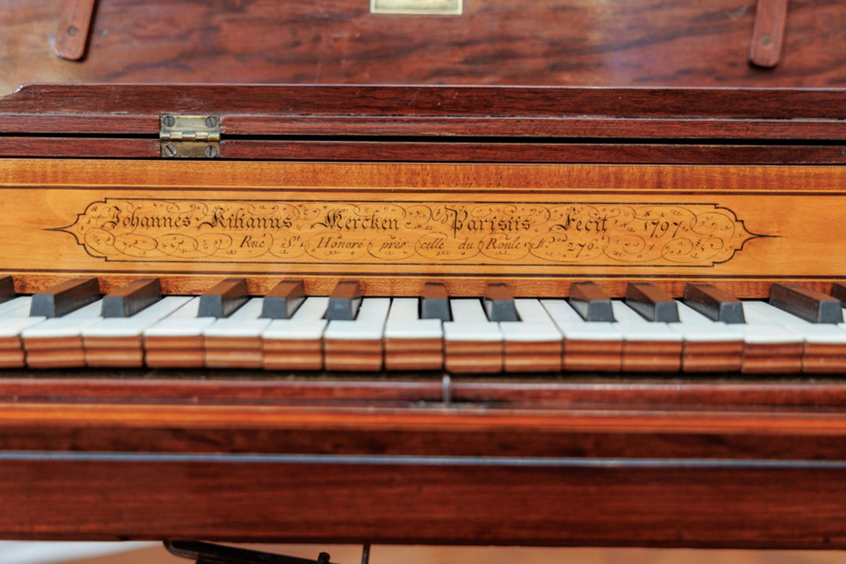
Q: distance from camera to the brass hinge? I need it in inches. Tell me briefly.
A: 11.5 inches.
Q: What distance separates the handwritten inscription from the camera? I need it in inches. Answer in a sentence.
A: Its depth is about 11.6 inches.
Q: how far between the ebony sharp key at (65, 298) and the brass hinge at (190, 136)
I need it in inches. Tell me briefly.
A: approx 3.3 inches
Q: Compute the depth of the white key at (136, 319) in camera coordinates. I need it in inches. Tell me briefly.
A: Estimated at 10.1 inches.
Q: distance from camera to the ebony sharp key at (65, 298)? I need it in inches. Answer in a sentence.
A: I'd estimate 10.5 inches.
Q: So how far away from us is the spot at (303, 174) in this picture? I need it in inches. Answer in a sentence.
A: It's about 11.6 inches away.
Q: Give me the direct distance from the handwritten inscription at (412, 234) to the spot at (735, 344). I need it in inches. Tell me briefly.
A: Estimated: 5.3 inches.
